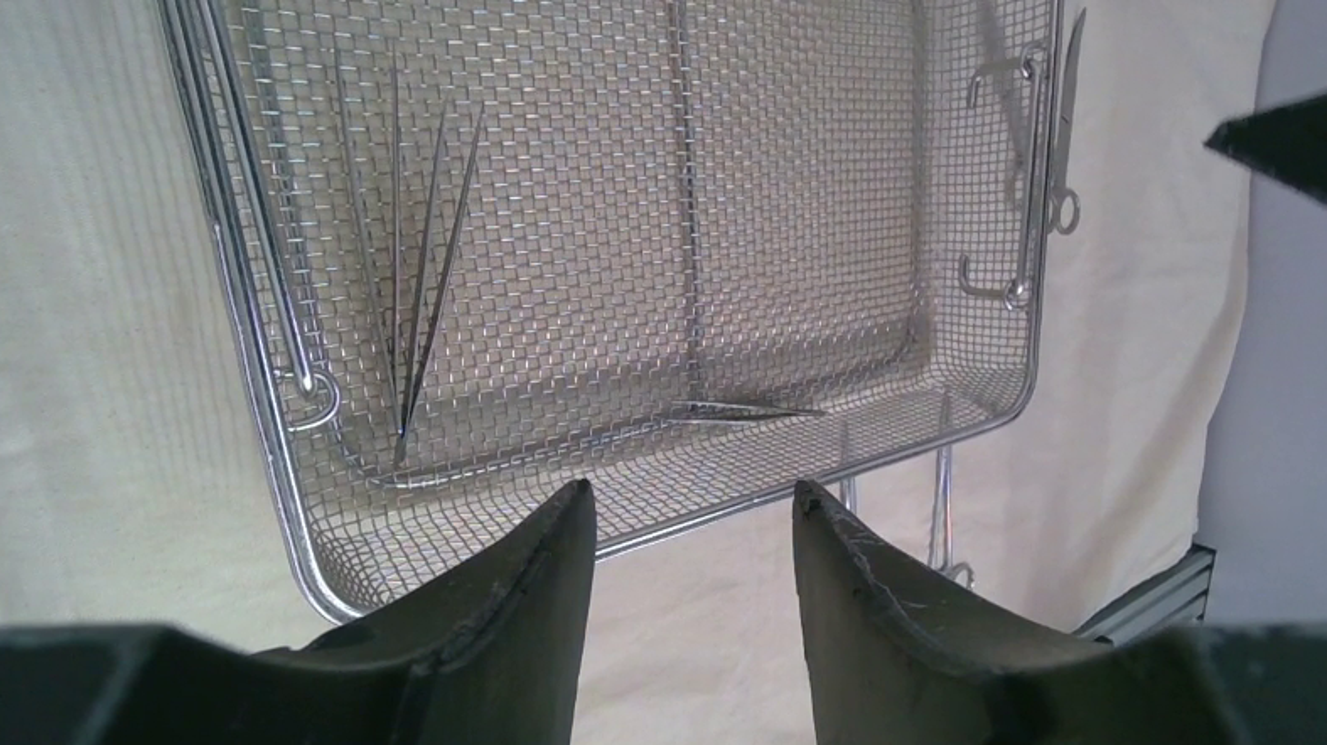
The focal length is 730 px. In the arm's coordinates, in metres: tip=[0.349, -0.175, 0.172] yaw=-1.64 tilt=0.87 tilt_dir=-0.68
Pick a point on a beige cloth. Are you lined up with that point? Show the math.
Beige cloth: at (132, 531)
Spot straight below the gripper: (463, 386)
Offset right in the picture ≈ -0.108 m
Offset up in the picture ≈ -0.036 m
Picture right, in the arm's axes = (cos(yaw), sin(yaw)) = (cos(-1.64), sin(-1.64)) = (-0.069, -0.998)
Picture up, in the arm's axes = (-sin(yaw), cos(yaw)) = (0.998, -0.069)
Move = offset right × picture right + offset up × picture up = -0.108 × (-0.069, -0.998) + (-0.036) × (0.998, -0.069) = (-0.028, 0.110) m
New position = tip + move = (0.349, -0.175) + (-0.028, 0.110) = (0.321, -0.065) m
Length of the move = √((-0.028)² + 0.110²) = 0.114 m
Lined up (within 0.02 m)? 0.114 ≥ 0.02, so no
